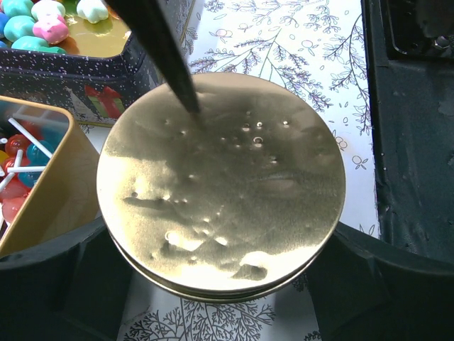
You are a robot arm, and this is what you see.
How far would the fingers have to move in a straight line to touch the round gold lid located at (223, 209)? From the fingertips, the distance to the round gold lid comes to 6.7 cm.
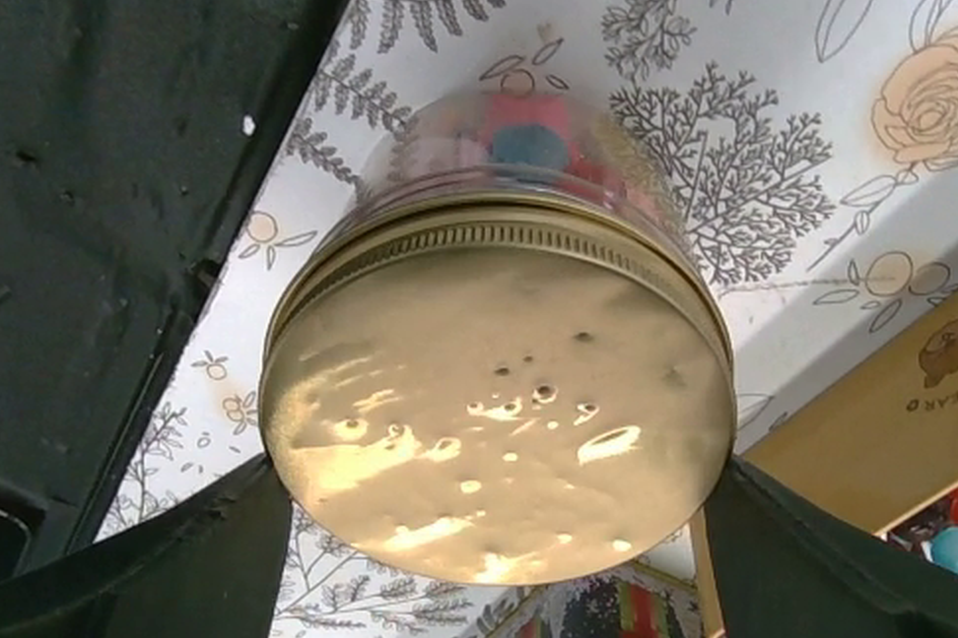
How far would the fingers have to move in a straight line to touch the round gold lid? From the fingertips, the distance to the round gold lid comes to 2.8 cm.
